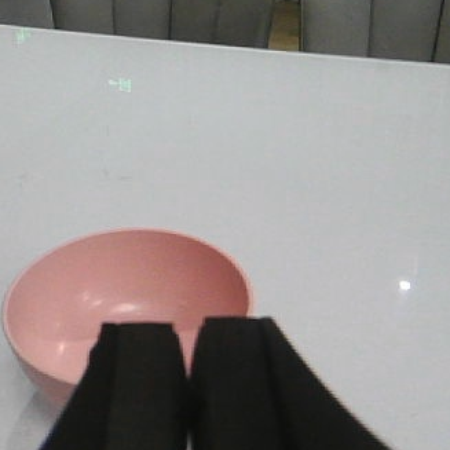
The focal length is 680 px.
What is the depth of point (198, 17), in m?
1.408
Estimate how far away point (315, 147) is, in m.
0.656
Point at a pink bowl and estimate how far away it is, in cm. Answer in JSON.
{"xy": [123, 277], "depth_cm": 42.7}
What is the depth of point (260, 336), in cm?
11.2
